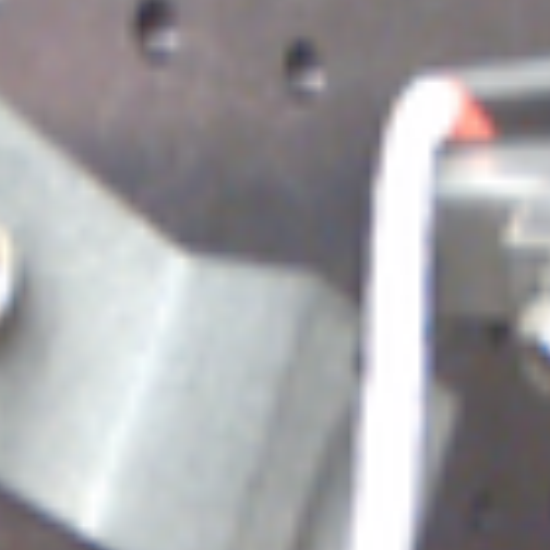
The distance from the camera to the grey bracket at 122,387 is 12cm.
The spot at 83,54 has a depth from the camera of 12cm.
The segment joining the spot at 83,93 and the spot at 83,515 has a length of 4cm.
The Euclidean distance from the spot at 83,54 to the grey bracket at 122,387 measures 3cm.
The spot at 132,348 appears at a camera distance of 12cm.
The distance from the camera to the spot at 83,93 is 12cm.
